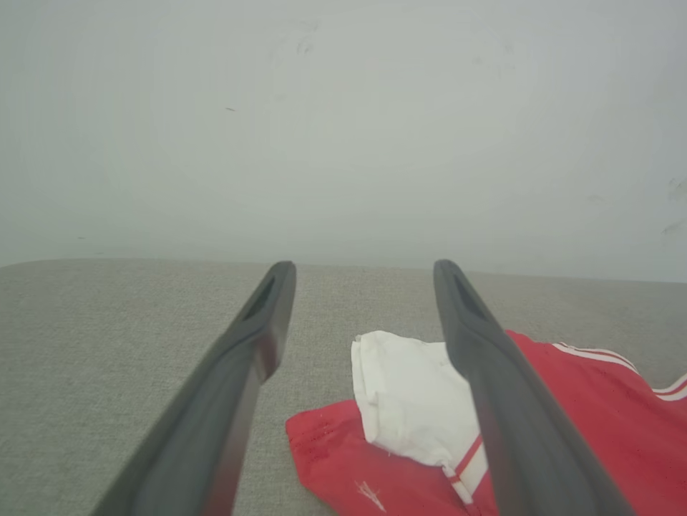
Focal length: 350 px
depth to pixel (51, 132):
546mm
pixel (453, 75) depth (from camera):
512mm
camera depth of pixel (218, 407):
66mm
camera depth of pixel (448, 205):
613mm
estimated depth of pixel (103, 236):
629mm
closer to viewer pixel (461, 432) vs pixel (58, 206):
Pixel (461, 432)
